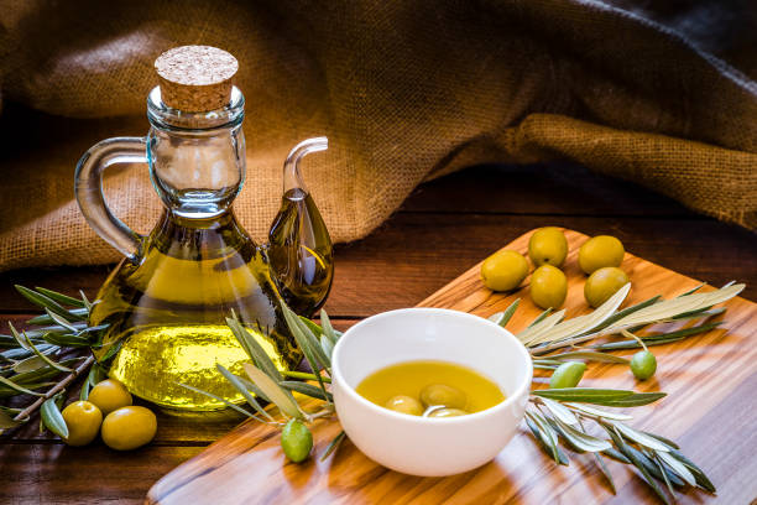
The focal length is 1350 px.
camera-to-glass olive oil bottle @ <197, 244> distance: 68 cm
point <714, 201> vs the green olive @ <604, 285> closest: The green olive @ <604, 285>
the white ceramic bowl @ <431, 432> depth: 59 cm
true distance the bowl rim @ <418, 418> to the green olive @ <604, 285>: 22 cm
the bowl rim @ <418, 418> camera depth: 59 cm
